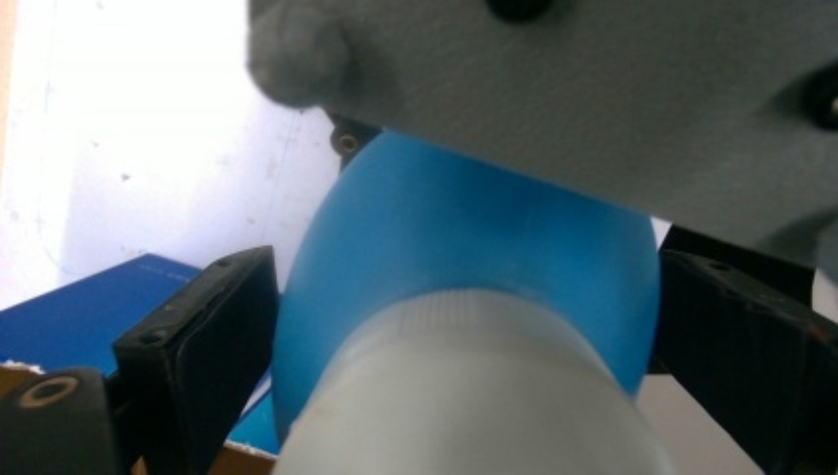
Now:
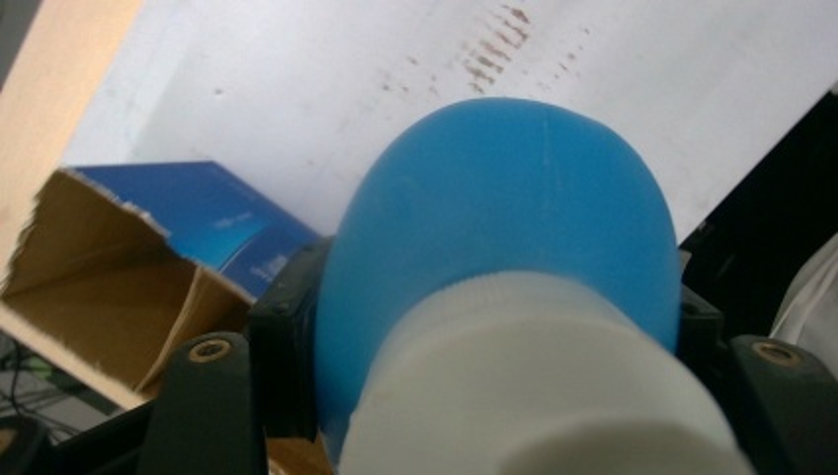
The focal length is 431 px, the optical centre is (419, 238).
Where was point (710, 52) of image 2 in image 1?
out of view
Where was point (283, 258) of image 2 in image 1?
hidden
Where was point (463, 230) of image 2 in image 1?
moved
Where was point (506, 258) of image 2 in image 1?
moved
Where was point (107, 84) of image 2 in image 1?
[7, 207]
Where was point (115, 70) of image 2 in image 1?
[10, 190]
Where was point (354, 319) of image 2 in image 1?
moved
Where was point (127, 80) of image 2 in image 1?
[26, 196]
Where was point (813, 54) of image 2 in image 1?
out of view
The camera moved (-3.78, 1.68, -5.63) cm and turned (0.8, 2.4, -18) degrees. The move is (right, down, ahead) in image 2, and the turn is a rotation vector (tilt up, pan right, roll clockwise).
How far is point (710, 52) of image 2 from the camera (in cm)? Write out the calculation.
In image 1: out of view, so can't triangulate
Depth ≈ 35.1 cm
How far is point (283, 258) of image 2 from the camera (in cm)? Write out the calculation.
In image 1: hidden, so can't triangulate
Depth ≈ 31.3 cm
